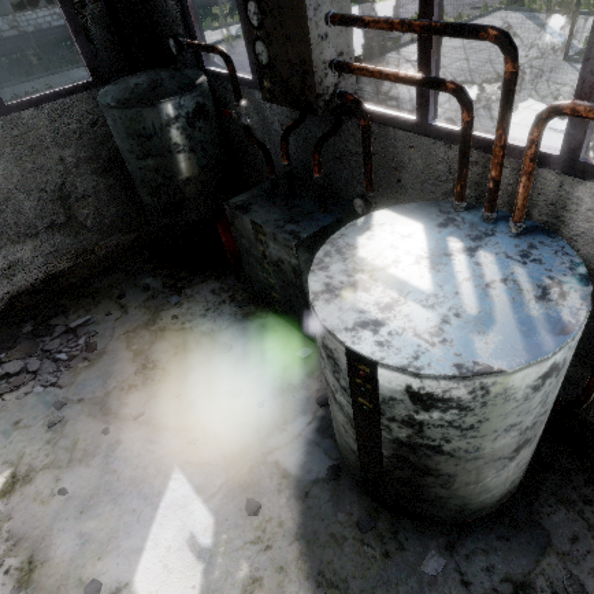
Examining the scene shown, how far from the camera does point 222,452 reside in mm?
4783

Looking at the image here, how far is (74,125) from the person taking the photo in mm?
6757

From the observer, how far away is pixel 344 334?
2.83 metres

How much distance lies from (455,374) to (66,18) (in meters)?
6.83

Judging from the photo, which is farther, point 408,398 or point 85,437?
point 85,437

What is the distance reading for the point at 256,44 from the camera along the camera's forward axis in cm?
443

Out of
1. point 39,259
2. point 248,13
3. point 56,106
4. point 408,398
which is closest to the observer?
point 408,398

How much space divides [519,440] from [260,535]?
2.49 m

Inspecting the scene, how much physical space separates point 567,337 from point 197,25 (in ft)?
19.7

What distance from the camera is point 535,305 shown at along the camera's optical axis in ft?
8.96

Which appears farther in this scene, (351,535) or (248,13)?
(248,13)

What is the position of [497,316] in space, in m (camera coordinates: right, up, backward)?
(1.30, -0.13, -2.72)

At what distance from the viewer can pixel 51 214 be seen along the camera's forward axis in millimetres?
7083

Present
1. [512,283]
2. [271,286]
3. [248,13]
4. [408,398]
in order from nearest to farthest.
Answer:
1. [408,398]
2. [512,283]
3. [248,13]
4. [271,286]

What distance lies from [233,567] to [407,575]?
152 centimetres

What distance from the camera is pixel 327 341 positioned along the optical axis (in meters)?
3.02

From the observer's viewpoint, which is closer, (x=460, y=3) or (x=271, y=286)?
(x=271, y=286)

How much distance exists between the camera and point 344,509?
13.4 feet

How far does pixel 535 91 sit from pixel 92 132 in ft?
36.3

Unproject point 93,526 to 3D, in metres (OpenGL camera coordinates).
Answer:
(-1.97, -2.26, -4.43)

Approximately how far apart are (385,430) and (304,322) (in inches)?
103

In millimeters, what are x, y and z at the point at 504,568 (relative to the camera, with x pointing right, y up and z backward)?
(1743, -2277, -3466)

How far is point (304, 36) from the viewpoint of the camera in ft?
12.6
